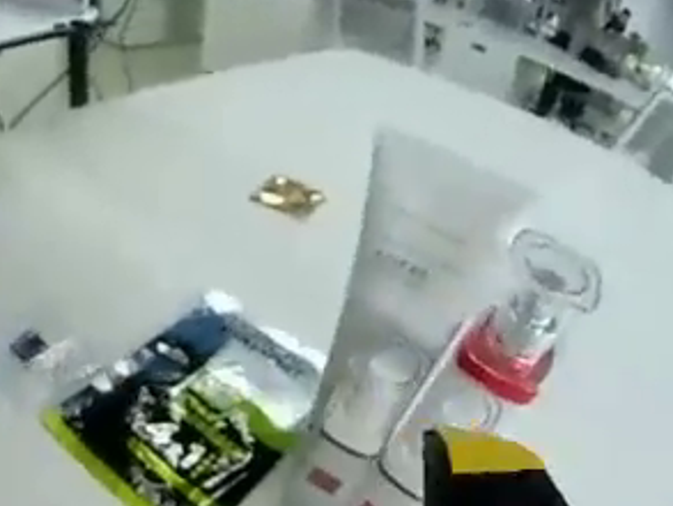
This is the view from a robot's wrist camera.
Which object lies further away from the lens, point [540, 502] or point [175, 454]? Farther: point [175, 454]
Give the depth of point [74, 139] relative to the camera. About 51 centimeters.
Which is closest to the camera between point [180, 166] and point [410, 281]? Point [410, 281] is closest.
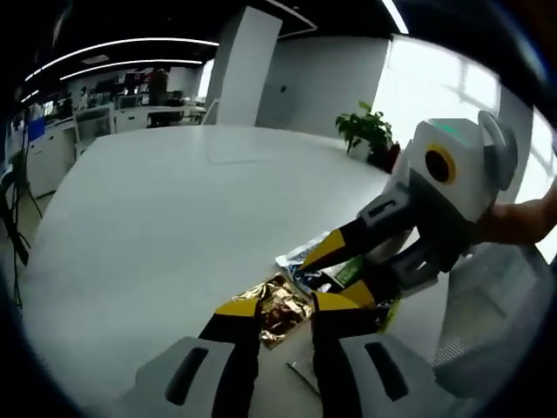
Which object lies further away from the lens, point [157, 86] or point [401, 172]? Farther: point [157, 86]
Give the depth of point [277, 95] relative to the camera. About 301 centimeters.
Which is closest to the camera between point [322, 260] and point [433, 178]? Point [433, 178] is closest.
